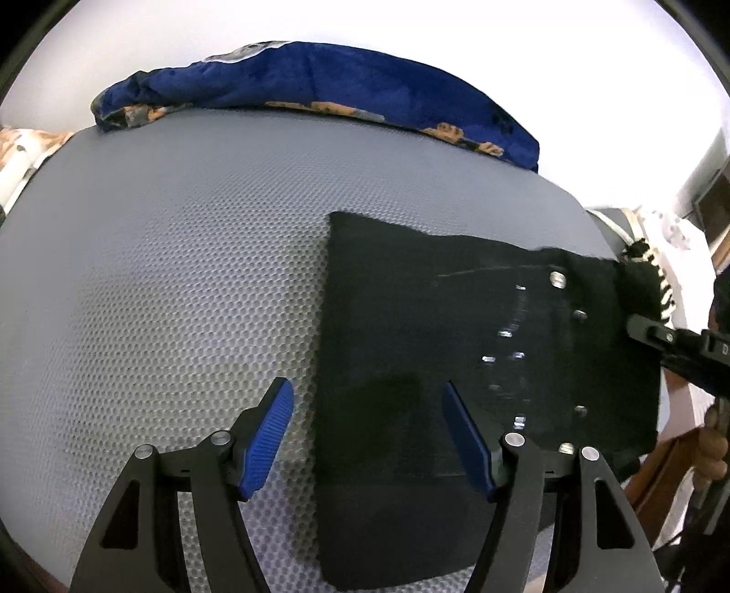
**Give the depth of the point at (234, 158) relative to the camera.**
It's about 24.7cm away.

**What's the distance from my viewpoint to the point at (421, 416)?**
Roughly 12.7cm.

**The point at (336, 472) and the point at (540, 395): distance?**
Close to 11.5cm.

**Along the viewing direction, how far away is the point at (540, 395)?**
I'd say 12.8cm.

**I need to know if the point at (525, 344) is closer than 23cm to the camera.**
yes

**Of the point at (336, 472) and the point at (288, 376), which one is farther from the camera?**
The farther one is the point at (288, 376).

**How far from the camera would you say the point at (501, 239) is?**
I'd say 29.6cm.

